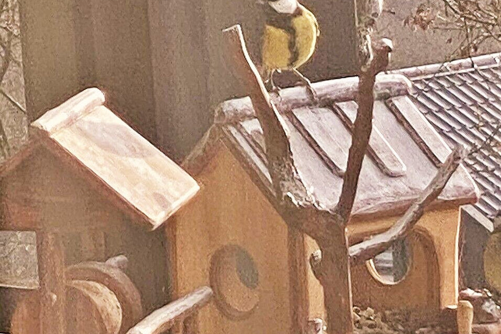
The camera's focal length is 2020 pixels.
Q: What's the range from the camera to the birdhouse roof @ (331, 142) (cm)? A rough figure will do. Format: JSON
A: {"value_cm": 193}
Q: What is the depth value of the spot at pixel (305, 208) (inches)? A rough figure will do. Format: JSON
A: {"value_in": 71}
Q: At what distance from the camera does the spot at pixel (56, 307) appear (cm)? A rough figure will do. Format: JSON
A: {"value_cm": 178}
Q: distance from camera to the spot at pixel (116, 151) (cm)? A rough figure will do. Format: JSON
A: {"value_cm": 182}
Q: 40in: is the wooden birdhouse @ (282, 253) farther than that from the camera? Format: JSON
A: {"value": true}
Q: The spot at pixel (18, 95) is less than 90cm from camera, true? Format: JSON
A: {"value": false}
